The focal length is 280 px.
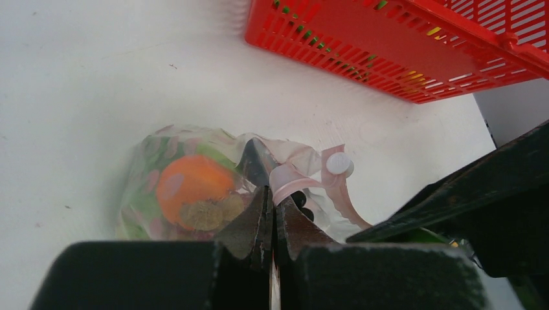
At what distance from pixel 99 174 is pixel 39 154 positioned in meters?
0.071

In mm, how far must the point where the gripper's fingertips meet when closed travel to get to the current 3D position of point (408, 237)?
75

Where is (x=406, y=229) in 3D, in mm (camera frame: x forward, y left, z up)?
(139, -63, -34)

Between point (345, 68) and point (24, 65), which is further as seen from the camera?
point (345, 68)

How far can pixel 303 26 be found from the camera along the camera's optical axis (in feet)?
1.271

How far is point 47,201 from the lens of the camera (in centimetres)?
34.4

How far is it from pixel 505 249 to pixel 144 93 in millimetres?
423

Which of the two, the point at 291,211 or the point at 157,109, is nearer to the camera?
the point at 291,211

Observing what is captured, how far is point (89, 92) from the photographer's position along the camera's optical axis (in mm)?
376

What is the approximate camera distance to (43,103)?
1.170ft

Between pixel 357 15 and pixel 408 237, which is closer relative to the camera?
pixel 408 237

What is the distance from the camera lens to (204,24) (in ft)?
1.453

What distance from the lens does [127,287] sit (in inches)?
1.23

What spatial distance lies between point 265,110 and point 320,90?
0.113 meters

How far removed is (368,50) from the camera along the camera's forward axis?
40.6 centimetres

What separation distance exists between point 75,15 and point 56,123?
0.153 metres

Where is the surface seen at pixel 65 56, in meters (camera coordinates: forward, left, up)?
(0.372, 0.285, 0.138)

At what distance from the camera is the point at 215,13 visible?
45.2 centimetres

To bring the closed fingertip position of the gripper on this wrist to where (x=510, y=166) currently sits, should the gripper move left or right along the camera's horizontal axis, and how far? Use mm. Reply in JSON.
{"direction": "right", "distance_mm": 100}

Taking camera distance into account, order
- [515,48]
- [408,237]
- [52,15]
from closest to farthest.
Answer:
[408,237], [515,48], [52,15]

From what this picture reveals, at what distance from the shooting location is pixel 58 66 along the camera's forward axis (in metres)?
0.368

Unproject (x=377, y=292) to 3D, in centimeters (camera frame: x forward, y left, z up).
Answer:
(3.1, -1.1, -1.5)

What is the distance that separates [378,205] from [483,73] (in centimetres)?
26.5

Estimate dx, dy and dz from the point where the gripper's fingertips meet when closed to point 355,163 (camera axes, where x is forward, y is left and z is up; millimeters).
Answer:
(362, -140, 11)

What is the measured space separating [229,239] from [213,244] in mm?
45

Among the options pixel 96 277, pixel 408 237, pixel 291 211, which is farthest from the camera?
pixel 408 237

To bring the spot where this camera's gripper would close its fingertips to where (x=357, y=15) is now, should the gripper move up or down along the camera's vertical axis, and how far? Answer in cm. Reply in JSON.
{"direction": "up", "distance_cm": 18.9}
